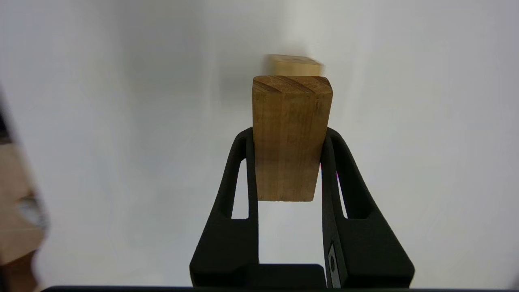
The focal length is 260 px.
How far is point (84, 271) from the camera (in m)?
0.28
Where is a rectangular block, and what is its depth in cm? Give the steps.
Position in the image: (289, 110)
Edges: (253, 138), (323, 139)
Span in pixels = √((323 − 253)² + (139 − 138)²) = 70 px
Actual span ≈ 3.3 cm
Depth = focal length × actual span ÷ span in pixels = 260 × 3.3 ÷ 70 = 12.3 cm
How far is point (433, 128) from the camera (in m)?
0.29
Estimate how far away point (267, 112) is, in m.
0.12
